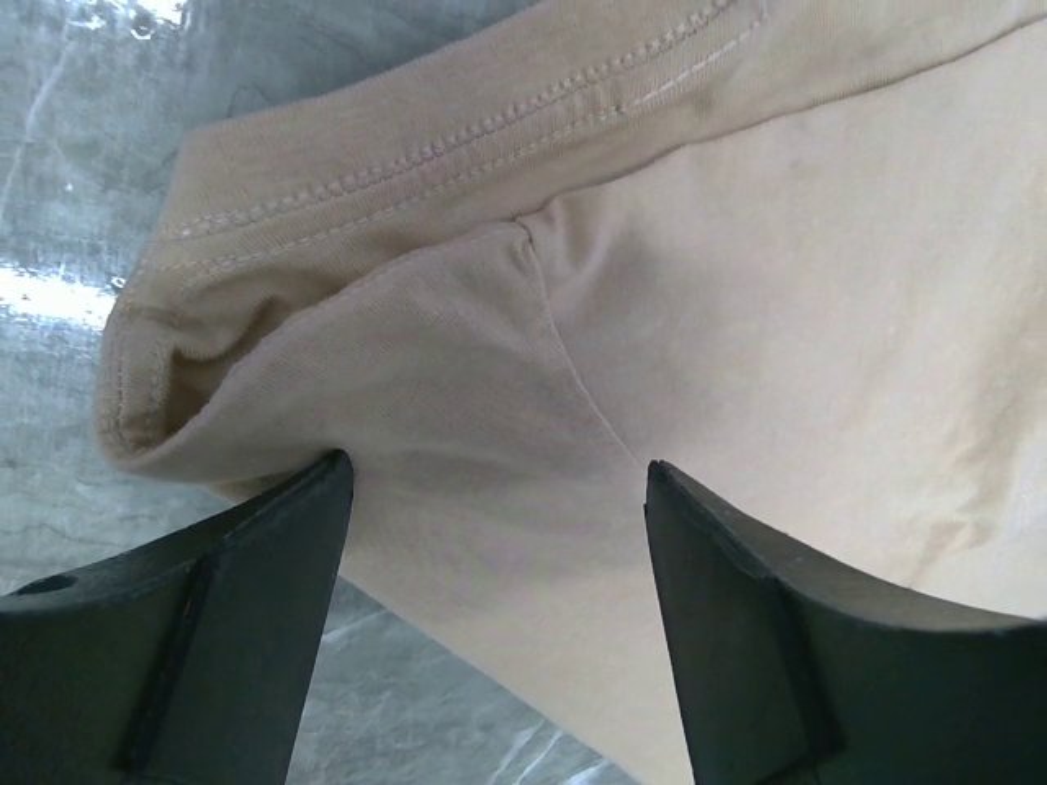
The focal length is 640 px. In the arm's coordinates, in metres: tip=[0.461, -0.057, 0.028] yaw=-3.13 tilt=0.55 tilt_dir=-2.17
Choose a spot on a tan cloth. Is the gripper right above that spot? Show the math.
Tan cloth: at (728, 237)
Going straight down, the gripper lands at: (485, 455)
Gap right in the image ≈ 0.064 m
Gap up in the image ≈ 0.048 m
Image right, in the arm's axes = (cos(yaw), sin(yaw)) = (cos(-3.13), sin(-3.13)) = (-1.000, -0.012)
Image up, in the arm's axes = (-sin(yaw), cos(yaw)) = (0.012, -1.000)
Move = gap right * image right + gap up * image up = 0.064 * (-1.000, -0.012) + 0.048 * (0.012, -1.000) = (-0.063, -0.049) m
Target = tip + move = (0.461, -0.057) + (-0.063, -0.049) = (0.398, -0.106) m
Length of the move = sqrt((-0.063)^2 + (-0.049)^2) = 0.080 m
Lined up (within 0.02 m)? 0.080 >= 0.02, so no
